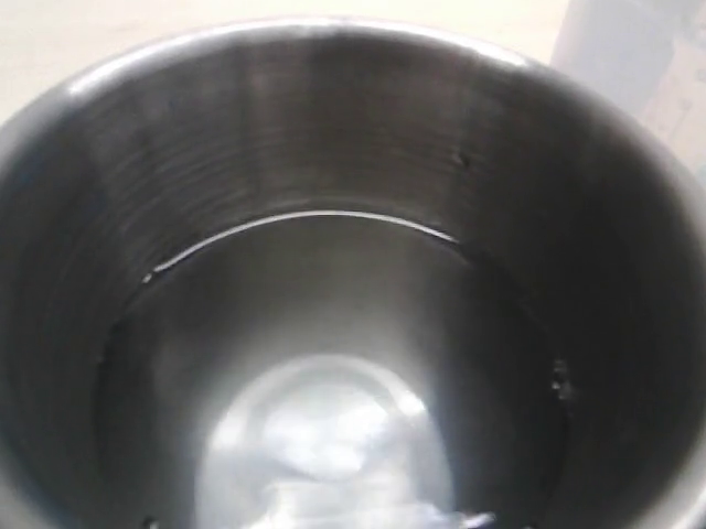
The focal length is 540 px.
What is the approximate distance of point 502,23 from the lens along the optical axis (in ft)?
1.120

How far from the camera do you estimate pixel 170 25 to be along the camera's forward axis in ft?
1.071

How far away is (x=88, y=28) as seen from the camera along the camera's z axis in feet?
1.051

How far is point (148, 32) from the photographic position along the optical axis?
1.050ft

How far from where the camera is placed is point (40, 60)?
29.5 cm
